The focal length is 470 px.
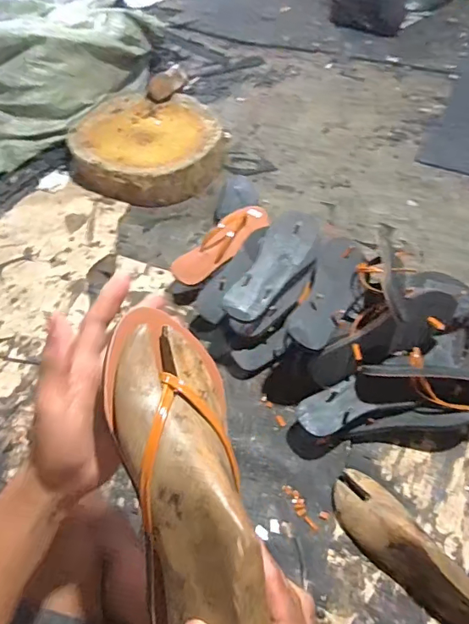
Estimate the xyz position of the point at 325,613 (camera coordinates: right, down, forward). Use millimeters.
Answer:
(121, 403, 599)

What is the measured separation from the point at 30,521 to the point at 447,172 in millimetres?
1195

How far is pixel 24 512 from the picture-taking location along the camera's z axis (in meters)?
0.325

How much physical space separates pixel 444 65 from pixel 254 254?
1041mm

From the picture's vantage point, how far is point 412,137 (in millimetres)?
1290

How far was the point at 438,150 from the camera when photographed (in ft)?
4.100

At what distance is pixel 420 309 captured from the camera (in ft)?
2.440

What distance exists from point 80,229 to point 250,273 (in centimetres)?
46.0

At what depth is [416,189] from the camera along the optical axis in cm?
116.4

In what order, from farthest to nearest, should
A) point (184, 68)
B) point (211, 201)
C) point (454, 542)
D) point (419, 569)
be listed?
point (184, 68), point (211, 201), point (454, 542), point (419, 569)

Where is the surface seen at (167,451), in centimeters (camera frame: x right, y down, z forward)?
(-4.4, 9.1, 29.9)

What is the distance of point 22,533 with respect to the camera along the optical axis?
0.325 meters

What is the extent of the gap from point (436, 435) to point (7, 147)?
3.663 ft

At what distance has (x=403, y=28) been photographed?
158.0 cm

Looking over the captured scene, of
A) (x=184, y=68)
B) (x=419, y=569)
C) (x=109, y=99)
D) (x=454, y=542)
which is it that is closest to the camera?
(x=419, y=569)

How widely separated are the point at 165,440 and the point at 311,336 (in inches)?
17.62

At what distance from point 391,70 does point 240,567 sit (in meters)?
1.538

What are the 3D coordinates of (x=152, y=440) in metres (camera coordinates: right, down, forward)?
(-0.054, 0.086, 0.303)

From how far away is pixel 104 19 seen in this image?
1214mm

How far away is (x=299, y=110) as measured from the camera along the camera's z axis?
1.352 m

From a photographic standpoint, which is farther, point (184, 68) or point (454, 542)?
point (184, 68)

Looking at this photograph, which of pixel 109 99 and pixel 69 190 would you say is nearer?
pixel 69 190

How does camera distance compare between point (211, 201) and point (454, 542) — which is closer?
point (454, 542)
